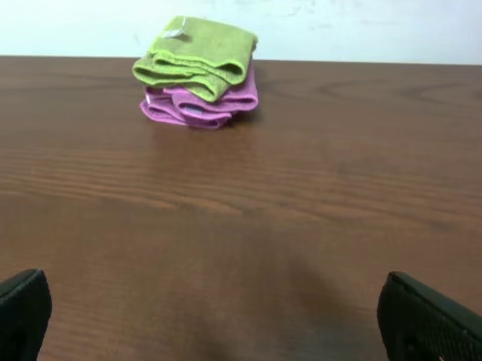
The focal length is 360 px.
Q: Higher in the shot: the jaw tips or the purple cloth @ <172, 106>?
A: The purple cloth @ <172, 106> is higher in the shot.
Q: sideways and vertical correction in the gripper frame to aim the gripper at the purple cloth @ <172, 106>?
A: It's 0.046 meters to the left and 0.057 meters down in the gripper's frame.
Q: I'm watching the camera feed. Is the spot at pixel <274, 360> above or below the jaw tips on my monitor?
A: In the camera image, the spot at pixel <274, 360> is below the jaw tips.
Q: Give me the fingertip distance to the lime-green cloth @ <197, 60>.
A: 0.328 meters away.
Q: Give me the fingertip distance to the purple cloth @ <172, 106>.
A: 0.350 meters away.
